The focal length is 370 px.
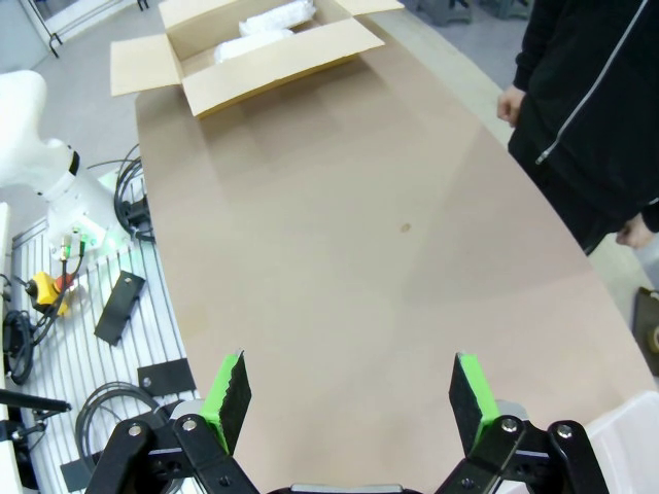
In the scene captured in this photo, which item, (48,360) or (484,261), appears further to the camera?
(48,360)

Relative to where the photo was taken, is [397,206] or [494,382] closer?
[494,382]

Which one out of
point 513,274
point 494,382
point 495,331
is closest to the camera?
point 494,382

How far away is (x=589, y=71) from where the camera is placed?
42.9 centimetres

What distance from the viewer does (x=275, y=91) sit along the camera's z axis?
0.684 meters

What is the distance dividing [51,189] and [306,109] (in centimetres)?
52.0

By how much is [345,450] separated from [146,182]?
1.797 feet

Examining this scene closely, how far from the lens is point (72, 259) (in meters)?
0.681

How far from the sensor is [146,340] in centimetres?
64.0

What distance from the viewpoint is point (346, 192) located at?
565 mm

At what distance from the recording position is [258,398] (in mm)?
445

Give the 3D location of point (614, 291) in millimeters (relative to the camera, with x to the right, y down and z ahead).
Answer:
(1256, 162, 1298)

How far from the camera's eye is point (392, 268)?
50.6cm

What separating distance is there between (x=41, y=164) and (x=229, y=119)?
0.368 metres

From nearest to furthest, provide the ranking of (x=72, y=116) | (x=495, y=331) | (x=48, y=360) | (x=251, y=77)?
(x=495, y=331), (x=251, y=77), (x=48, y=360), (x=72, y=116)

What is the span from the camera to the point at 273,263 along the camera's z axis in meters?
0.524

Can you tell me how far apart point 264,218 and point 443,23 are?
7.614 ft

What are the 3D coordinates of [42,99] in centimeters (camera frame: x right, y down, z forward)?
(-49.3, -26.8, 46.2)

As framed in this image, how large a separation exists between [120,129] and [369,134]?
2.004 m

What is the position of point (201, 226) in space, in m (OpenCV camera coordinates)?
(-0.202, -0.044, 0.561)

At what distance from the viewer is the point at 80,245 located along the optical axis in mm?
675

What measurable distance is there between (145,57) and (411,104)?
53.2 centimetres

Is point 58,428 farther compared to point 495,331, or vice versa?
point 58,428
